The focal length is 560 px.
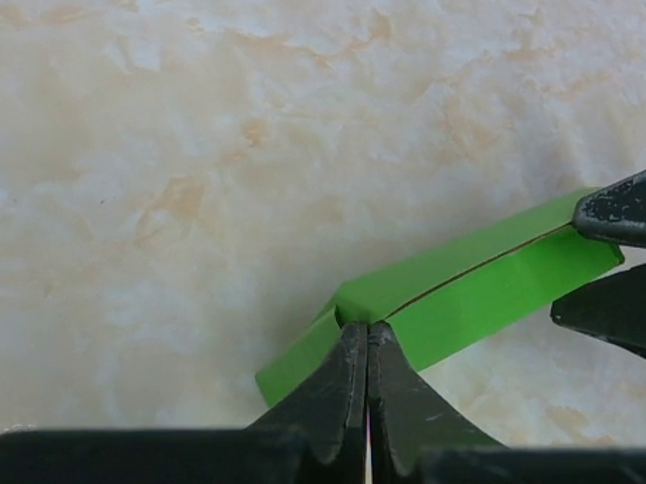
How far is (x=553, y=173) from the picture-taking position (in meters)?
0.336

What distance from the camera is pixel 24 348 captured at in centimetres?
19.1

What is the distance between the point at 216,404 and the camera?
0.209 m

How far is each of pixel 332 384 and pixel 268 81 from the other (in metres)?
0.202

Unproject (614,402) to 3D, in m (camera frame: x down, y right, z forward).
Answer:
(0.089, 0.162, 0.292)

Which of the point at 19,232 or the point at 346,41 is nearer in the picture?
the point at 19,232

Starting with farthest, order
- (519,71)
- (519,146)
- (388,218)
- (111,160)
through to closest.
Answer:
1. (519,71)
2. (519,146)
3. (388,218)
4. (111,160)

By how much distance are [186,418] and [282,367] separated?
42 millimetres

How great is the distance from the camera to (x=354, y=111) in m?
0.286

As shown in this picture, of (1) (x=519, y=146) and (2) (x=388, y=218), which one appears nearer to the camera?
(2) (x=388, y=218)

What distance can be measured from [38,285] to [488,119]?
251mm

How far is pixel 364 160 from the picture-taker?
10.93 inches

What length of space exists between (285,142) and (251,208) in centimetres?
4.0

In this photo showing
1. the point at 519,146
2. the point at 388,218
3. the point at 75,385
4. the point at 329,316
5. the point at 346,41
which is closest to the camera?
the point at 329,316

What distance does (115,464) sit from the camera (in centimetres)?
3.4

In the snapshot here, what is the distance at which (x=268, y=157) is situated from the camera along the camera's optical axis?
0.255 meters

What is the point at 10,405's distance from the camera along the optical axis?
183 mm

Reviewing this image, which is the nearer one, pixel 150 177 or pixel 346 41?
pixel 150 177

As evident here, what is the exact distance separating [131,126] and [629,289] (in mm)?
214

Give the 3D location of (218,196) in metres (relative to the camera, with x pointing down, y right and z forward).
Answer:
(-0.019, -0.044, 0.239)

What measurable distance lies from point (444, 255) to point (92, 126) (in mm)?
148

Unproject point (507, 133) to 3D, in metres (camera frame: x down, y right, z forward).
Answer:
(-0.065, 0.112, 0.330)

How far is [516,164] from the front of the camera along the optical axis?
323 mm
